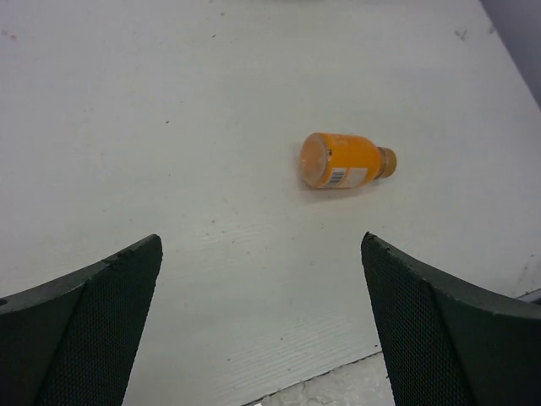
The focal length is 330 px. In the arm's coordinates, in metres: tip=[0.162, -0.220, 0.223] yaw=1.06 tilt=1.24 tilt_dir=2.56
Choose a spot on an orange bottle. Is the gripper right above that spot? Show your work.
Orange bottle: pixel (335, 160)
Spot straight below the gripper: (219, 306)
Gap right in the picture: about 0.109 m
Gap up in the picture: about 0.149 m
Picture right, in the arm's axes = (cos(yaw), sin(yaw)) = (cos(1.06), sin(1.06)) = (0.489, 0.872)
Picture up, in the arm's axes = (-sin(yaw), cos(yaw)) = (-0.872, 0.489)
Move = gap right * picture right + gap up * picture up = 0.109 * (0.489, 0.872) + 0.149 * (-0.872, 0.489) = (-0.077, 0.168) m
Goal = tip + move = (0.162, -0.220) + (-0.077, 0.168) = (0.085, -0.052) m
Distance to move = sqrt((-0.077)^2 + 0.168^2) = 0.185 m
Lined up (within 0.02 m)? 0.185 >= 0.02, so no
